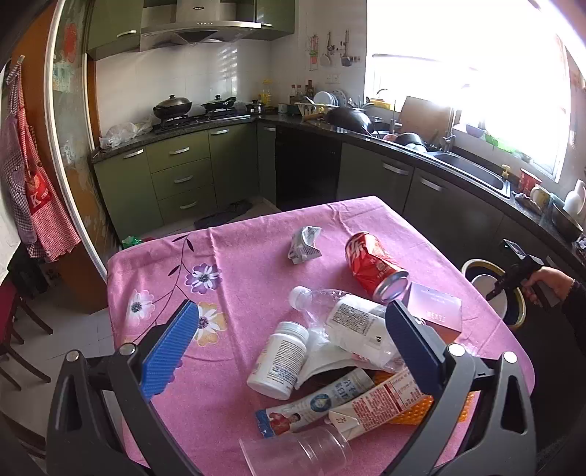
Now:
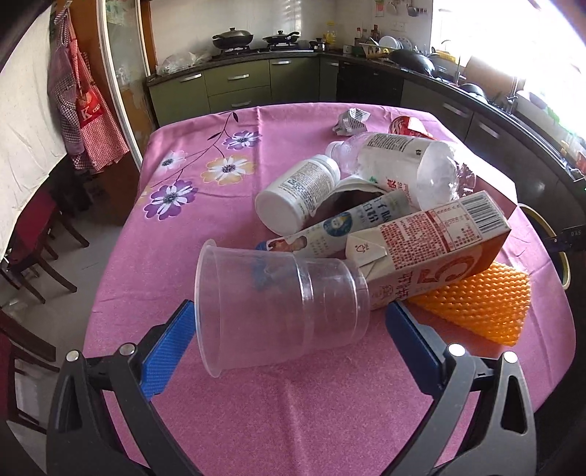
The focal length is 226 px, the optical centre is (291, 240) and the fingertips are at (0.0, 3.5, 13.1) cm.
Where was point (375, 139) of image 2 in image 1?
[339, 314]
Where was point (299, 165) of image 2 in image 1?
[275, 345]
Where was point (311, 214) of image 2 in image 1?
[295, 387]
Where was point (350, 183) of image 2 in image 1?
[323, 361]
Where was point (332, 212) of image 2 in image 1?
[312, 385]
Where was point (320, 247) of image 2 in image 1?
[309, 417]
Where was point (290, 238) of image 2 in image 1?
[286, 413]
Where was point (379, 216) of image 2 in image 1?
[350, 395]
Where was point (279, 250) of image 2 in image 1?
[281, 425]
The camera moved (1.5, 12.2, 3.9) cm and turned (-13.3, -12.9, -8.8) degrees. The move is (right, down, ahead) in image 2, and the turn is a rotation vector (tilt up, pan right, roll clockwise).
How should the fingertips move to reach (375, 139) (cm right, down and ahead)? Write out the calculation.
In image 1: (339, 314)
Lens distortion: too large to triangulate
Depth by eye ≈ 17.0 cm
Right of the camera ≈ 7.2 cm
Down from the camera ≈ -8.6 cm
From the fingertips = (right, down, depth) - fingertips = (7.2, -8.6, 17.0) - (0.0, 3.5, 13.1) = (7.2, -12.1, 3.9) cm
Between the fingers? no
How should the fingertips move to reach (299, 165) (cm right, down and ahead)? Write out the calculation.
In image 1: (275, 345)
Lens distortion: too large to triangulate
Depth by eye ≈ 19.2 cm
Right of the camera ≈ 0.7 cm
Down from the camera ≈ -6.6 cm
From the fingertips = (right, down, depth) - fingertips = (0.7, -6.6, 19.2) - (0.0, 3.5, 13.1) = (0.7, -10.1, 6.1) cm
Between the fingers? no
